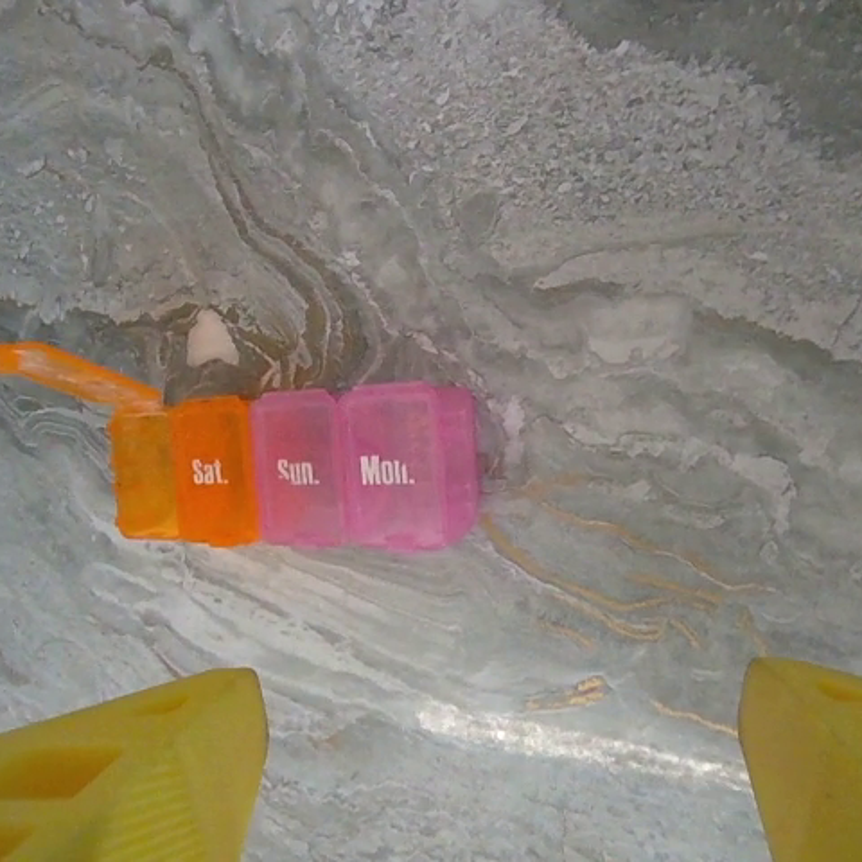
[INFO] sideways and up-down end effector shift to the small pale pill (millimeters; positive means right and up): -89, 6
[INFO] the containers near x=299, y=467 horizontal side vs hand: left
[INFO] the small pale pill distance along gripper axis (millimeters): 141
